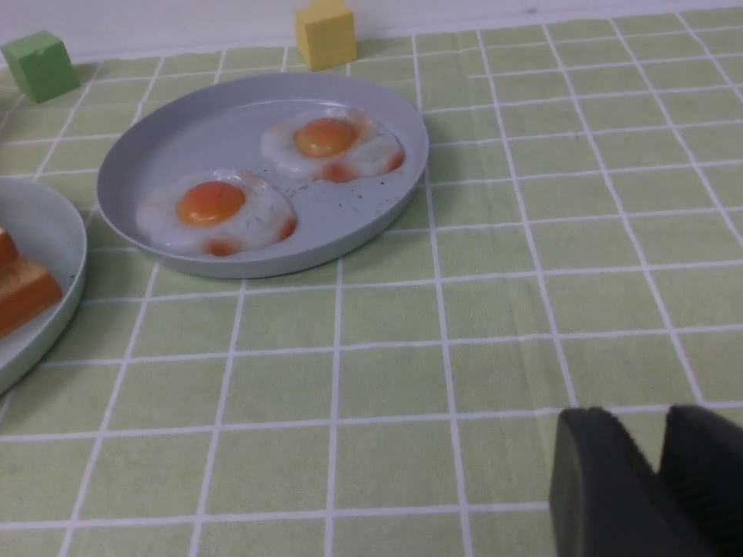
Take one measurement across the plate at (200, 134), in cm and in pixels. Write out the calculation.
Real span ~ 18.2 cm
Edges: (98, 198), (427, 154)
Span in the image = sqrt((427 - 98)**2 + (198 - 154)**2) = 332 px
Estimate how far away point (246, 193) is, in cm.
39.2
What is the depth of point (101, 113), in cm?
48.7
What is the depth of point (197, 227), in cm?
37.2
